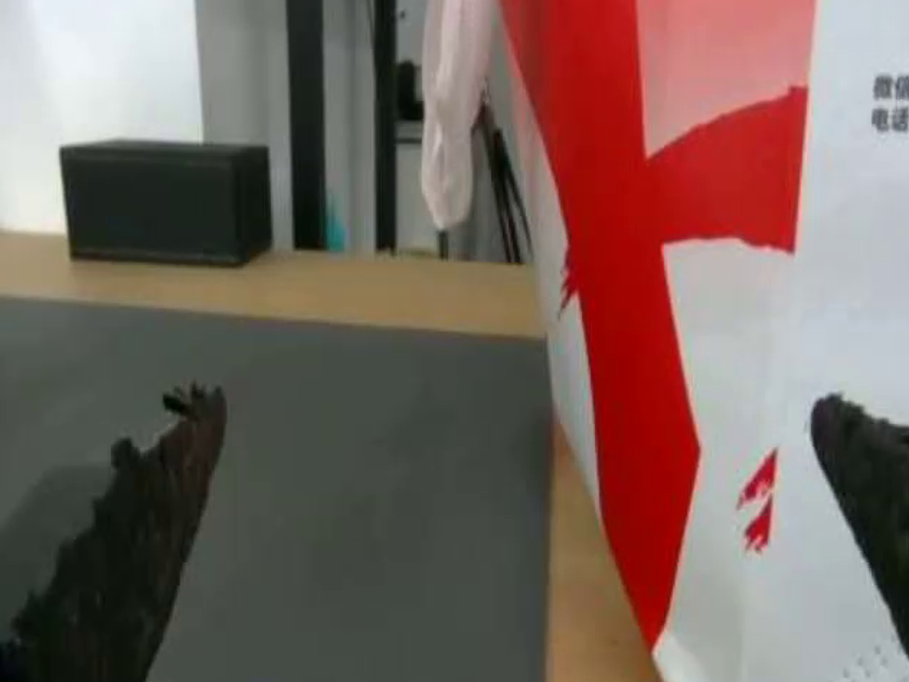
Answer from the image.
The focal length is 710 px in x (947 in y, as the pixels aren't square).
Q: Distance, the black tissue box at column 147, row 201 to the bag at column 833, row 136, in centimetres? A rough figure will do. Number only.
A: 77
Q: Which one is more in the foreground, the black tissue box or the bag at column 833, row 136?
A: bag
